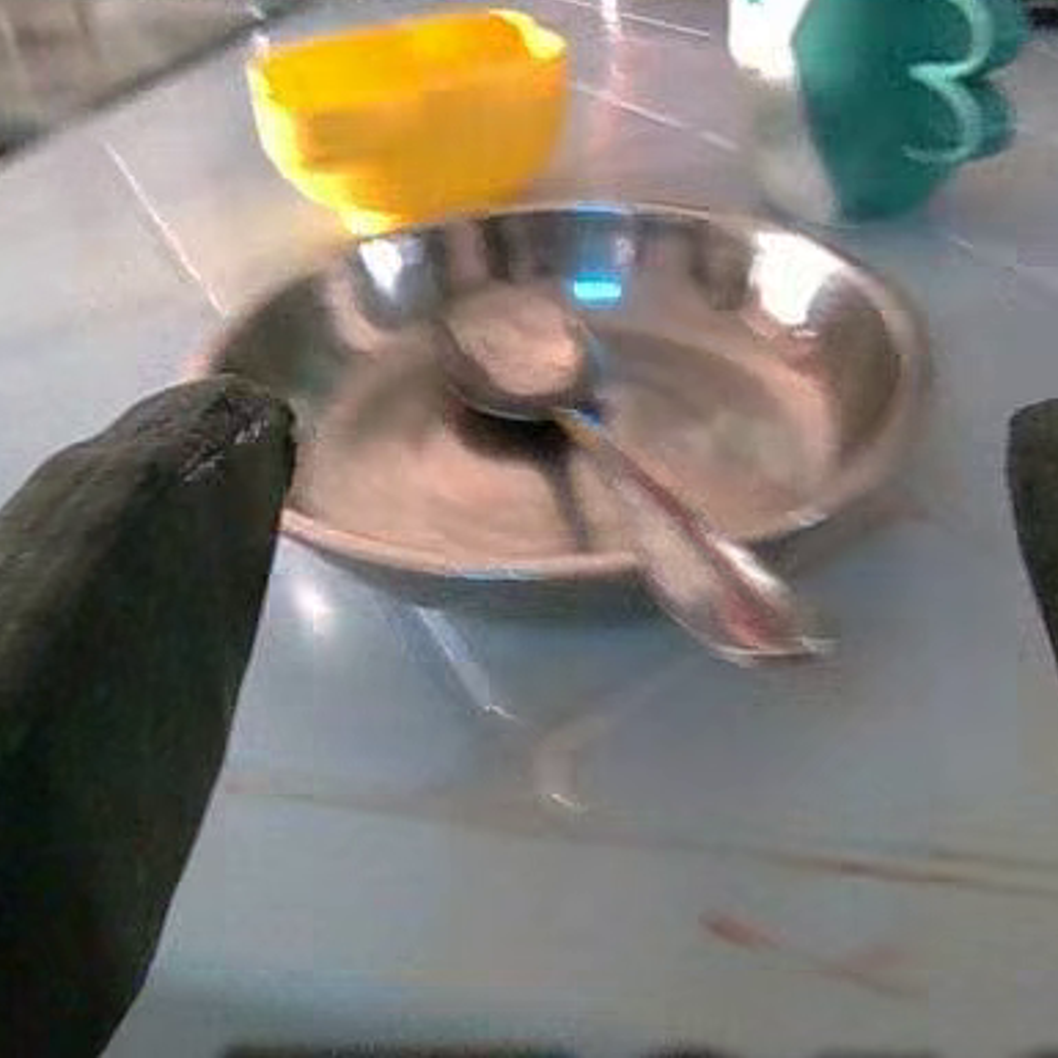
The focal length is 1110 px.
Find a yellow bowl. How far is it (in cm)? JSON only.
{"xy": [408, 122], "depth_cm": 33.4}
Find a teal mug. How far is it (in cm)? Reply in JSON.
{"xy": [872, 6], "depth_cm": 32.2}
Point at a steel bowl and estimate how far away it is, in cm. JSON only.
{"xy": [762, 364], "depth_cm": 27.3}
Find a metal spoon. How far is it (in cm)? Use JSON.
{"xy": [518, 358], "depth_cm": 28.0}
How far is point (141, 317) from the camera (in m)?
0.342
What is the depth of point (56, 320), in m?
0.345
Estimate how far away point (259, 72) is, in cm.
37.3
